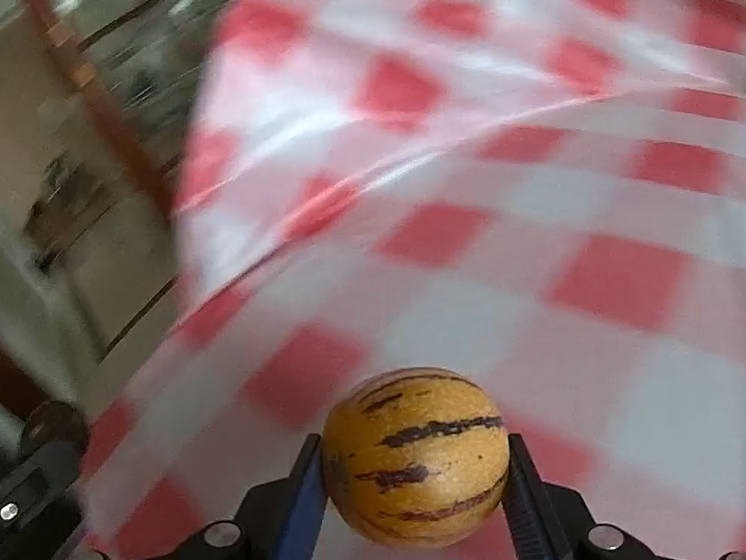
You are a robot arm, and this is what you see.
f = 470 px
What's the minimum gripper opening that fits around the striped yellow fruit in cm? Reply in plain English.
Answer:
For the striped yellow fruit, the width is 4.2 cm.
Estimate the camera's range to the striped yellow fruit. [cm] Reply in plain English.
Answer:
The picture puts the striped yellow fruit at a depth of 9.2 cm.
